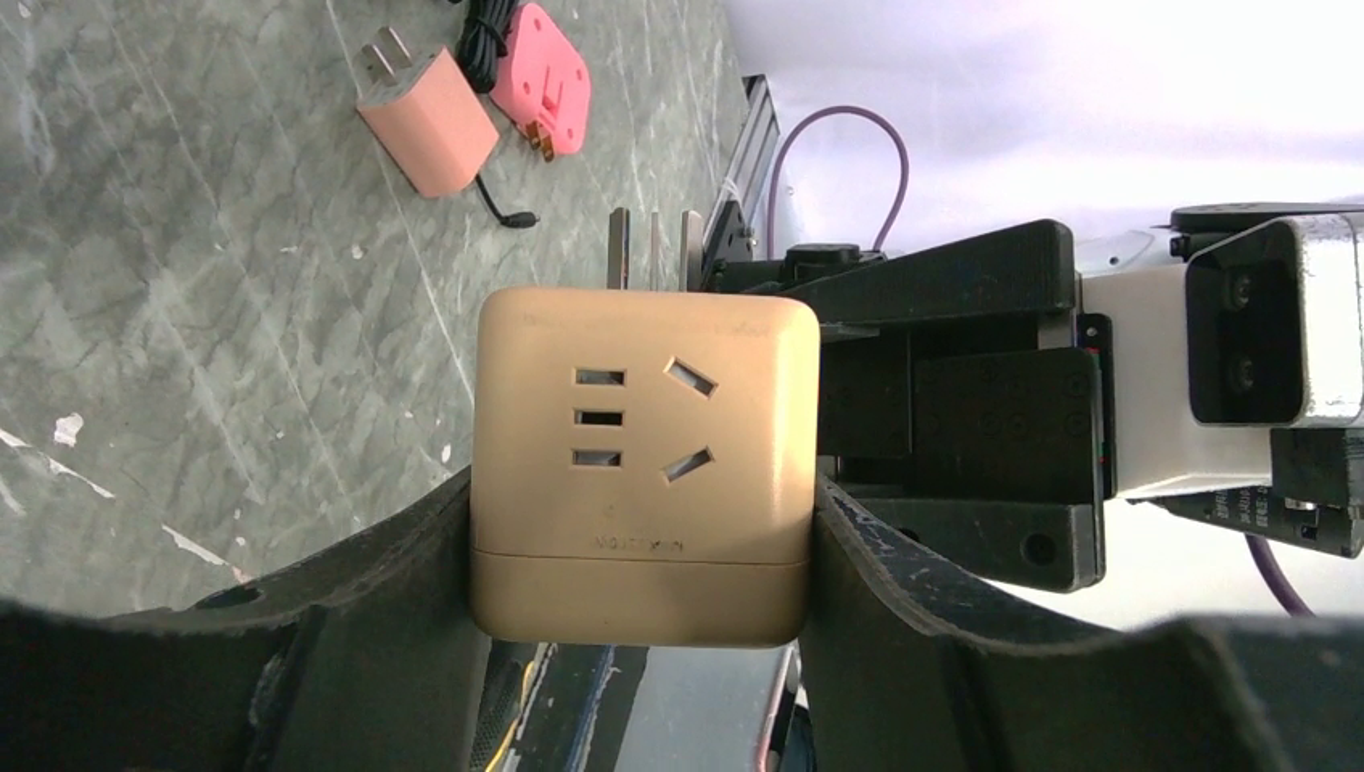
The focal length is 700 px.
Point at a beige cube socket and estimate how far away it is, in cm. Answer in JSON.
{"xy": [645, 394], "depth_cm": 11.0}
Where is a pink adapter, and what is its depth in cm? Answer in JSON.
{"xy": [542, 92], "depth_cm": 34.7}
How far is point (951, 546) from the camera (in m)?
0.18
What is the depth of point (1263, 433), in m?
0.15
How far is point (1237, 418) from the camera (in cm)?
14.9
